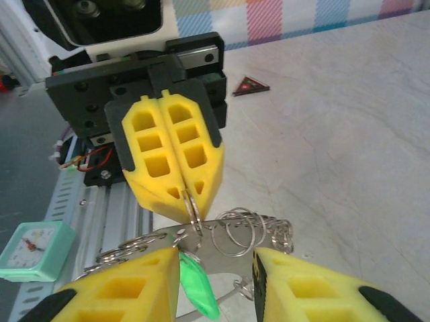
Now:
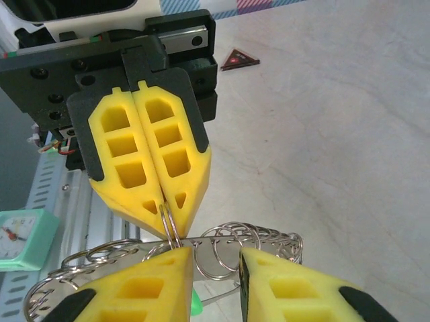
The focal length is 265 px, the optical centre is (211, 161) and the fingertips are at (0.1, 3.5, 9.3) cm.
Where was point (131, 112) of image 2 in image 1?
[156, 115]
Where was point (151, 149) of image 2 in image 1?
[173, 145]
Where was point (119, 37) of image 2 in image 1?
[145, 56]
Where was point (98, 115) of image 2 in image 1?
[130, 118]
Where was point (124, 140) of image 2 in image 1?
[151, 138]
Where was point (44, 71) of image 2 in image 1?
[85, 85]
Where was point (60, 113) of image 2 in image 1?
[94, 121]
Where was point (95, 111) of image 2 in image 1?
[127, 115]
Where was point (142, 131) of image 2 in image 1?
[166, 130]
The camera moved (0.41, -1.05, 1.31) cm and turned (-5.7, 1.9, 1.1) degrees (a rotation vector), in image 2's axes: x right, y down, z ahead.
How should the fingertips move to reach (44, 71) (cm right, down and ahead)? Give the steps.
In image 1: (85, 85)
Lens distortion: small
With the camera's turn undone = (85, 85) rotated by (5.7, -1.9, -1.1) degrees = (68, 57)
Parallax in x = 68 - 44 = 24 px
Pixels from centre = 68 - 211 = -143 px
Depth = (focal length * move right - pixels from centre * move ahead) / parallax = (265 * 0.41 - (-143) * 1.31) / 24 = (108.65 - (-187.33)) / 24 = 295.98 / 24 = 12.3 cm
Right of the camera ~ -7.9 cm
Down from the camera ~ -4.3 cm
From the fingertips = (right, down, depth) - fingertips = (-7.9, -4.3, 12.3) - (0.1, 3.5, 9.3) = (-8.0, -7.8, 3.0) cm
If I closed now, would that point be between the fingertips? no
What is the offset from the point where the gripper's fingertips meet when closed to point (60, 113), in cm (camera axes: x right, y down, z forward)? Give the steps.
In image 1: (94, 121)
Lens distortion: small
With the camera's turn undone = (94, 121) rotated by (5.7, -1.9, -1.1) degrees = (80, 95)
Parallax in x = 80 - 60 = 20 px
Pixels from centre = 80 - 211 = -131 px
Depth = (focal length * move right - pixels from centre * move ahead) / parallax = (265 * 0.41 - (-131) * 1.31) / 20 = (108.65 - (-171.61)) / 20 = 280.26 / 20 = 14.0 cm
Right of the camera = (x - centre x) * depth / focal length = (60 - 211) * 14.0 / 265 = -8.0 cm
Down from the camera = (y - centre y) * depth / focal length = (113 - 161) * 14.0 / 265 = -2.5 cm
From the fingertips = (right, down, depth) - fingertips = (-8.0, -2.5, 14.0) - (0.1, 3.5, 9.3) = (-8.1, -6.0, 4.7) cm
If I closed now, would that point be between the fingertips? no
